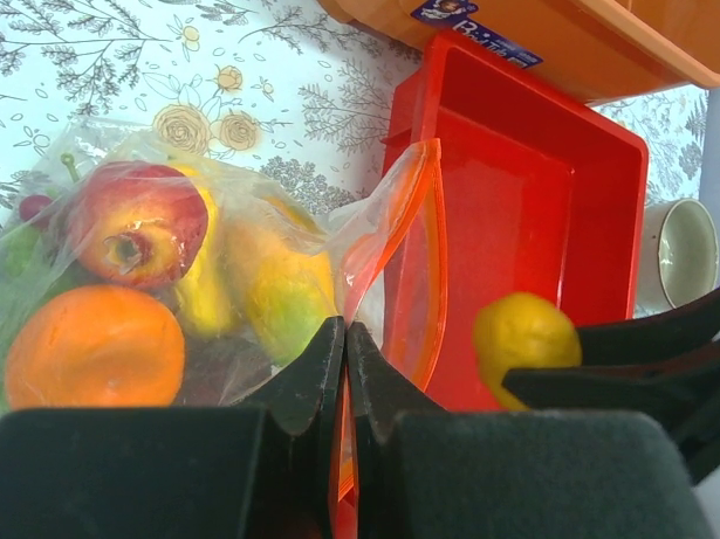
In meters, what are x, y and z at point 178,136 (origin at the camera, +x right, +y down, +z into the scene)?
(-0.127, -0.093, 0.318)

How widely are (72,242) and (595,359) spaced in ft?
1.04

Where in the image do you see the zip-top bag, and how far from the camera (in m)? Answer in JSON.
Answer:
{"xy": [283, 230], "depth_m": 0.268}

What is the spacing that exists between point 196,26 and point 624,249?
0.44 m

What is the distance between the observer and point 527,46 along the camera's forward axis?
358 mm

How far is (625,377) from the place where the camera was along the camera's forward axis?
225 millimetres

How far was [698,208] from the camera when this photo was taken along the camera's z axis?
22.49 inches

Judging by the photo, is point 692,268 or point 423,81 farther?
point 692,268

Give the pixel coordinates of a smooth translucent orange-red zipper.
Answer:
(437,260)

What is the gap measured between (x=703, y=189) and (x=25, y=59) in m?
0.87

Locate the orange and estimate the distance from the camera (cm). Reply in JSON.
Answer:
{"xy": [94, 343], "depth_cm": 20.4}

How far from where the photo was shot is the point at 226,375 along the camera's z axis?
285mm

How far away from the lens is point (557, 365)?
0.877 ft

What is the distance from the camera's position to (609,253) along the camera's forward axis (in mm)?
484

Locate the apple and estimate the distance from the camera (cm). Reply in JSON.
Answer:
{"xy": [142, 225], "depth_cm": 22.7}

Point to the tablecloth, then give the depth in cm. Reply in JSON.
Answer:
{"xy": [124, 62], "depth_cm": 30.1}

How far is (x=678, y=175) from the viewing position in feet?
2.18

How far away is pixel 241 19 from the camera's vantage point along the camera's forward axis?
341mm

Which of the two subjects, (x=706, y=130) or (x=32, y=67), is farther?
(x=706, y=130)

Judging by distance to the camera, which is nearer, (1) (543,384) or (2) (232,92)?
(1) (543,384)

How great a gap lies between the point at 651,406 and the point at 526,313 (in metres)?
0.08

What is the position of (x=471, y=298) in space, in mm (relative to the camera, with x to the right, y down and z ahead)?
(109, 29, 452)
